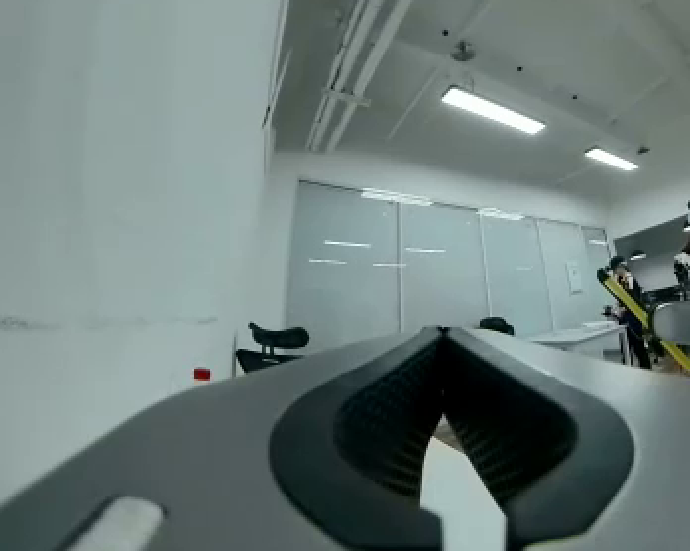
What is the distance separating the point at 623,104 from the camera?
7.829ft

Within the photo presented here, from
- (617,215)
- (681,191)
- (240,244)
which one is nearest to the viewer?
(240,244)

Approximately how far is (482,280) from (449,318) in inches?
24.01

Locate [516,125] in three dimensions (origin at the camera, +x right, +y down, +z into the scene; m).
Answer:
(1.546, -1.348, 2.193)

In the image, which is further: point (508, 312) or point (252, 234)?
point (508, 312)

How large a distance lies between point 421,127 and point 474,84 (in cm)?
84.5

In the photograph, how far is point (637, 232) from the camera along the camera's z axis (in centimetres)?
374.9

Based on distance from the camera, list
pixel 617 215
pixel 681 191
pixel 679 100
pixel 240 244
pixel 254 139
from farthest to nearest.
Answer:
pixel 617 215, pixel 681 191, pixel 679 100, pixel 240 244, pixel 254 139

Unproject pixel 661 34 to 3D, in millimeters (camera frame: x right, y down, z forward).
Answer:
(3198, -2375, 1264)

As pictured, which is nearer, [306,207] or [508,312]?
[306,207]

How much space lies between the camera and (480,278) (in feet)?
10.228

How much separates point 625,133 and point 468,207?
3.128m

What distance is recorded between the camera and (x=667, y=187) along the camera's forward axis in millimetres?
2932

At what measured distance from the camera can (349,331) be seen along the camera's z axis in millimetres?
2780

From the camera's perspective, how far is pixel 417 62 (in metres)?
2.351

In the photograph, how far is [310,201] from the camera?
2.824m

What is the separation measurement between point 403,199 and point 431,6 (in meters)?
1.935

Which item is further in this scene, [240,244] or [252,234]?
[252,234]

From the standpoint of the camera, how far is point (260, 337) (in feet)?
5.624

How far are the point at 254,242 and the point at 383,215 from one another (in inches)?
49.66

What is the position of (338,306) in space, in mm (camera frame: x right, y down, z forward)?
(-63, 272, 2783)

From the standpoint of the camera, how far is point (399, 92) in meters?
2.779

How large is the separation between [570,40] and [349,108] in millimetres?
2422
